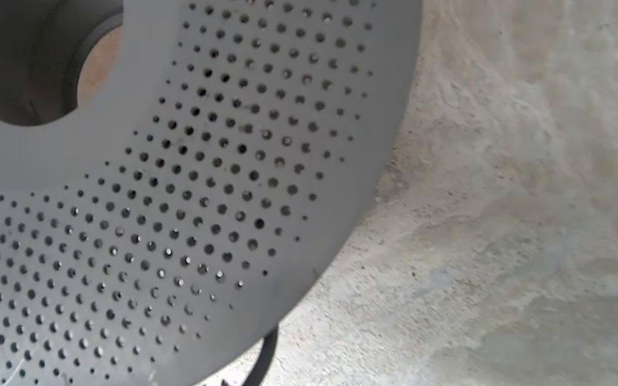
Can you tell if the point at (222, 158) is closer to the camera than the point at (414, 175)? Reply YES or NO.
Answer: YES
How far does the camera sit from the point at (513, 163)?
Answer: 7.5 in
Quick one: the point at (448, 204) nearer the lens than the point at (261, 22)? Reply YES or NO.
Answer: NO
